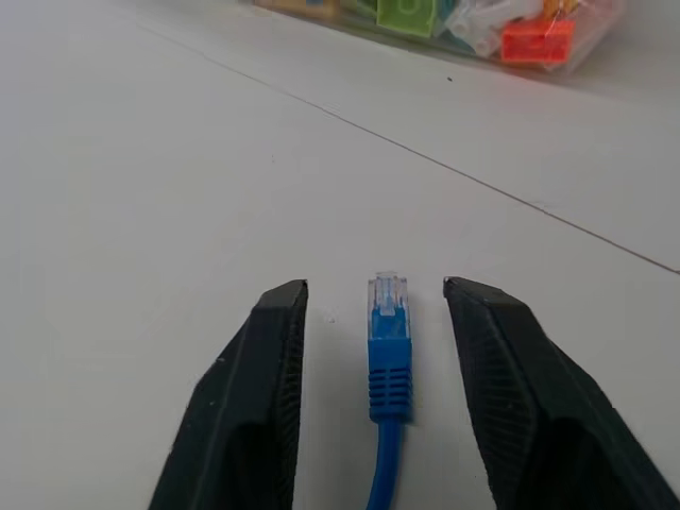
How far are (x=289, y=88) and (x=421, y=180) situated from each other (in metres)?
0.120

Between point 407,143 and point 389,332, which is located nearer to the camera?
point 389,332

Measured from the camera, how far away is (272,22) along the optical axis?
0.343 m

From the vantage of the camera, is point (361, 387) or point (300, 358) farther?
point (361, 387)

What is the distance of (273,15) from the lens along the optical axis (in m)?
0.354

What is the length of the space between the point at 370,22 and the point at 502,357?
0.324 meters

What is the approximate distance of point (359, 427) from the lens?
102mm

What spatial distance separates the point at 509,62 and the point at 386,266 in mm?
212

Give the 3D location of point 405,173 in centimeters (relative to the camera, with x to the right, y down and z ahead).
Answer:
(3.1, -3.7, 18.5)

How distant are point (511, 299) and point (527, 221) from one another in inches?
3.70

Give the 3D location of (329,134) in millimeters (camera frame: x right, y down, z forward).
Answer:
(-3, -62, 212)

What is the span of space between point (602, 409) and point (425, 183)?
0.429 feet

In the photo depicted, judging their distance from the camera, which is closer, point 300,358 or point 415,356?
point 300,358

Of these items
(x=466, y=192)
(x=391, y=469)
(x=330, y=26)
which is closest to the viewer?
(x=391, y=469)

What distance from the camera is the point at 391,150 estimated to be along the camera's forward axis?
0.657 feet

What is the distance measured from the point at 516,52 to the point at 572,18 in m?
0.035

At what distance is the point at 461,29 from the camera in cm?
26.8

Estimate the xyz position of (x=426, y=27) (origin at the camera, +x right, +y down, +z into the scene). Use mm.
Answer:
(62, -155, 279)

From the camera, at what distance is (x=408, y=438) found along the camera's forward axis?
0.101 metres

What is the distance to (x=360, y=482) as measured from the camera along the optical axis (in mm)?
93

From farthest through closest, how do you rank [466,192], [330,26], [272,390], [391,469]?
[330,26] → [466,192] → [391,469] → [272,390]

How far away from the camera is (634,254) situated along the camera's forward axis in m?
0.150

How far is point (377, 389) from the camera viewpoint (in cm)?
10.3
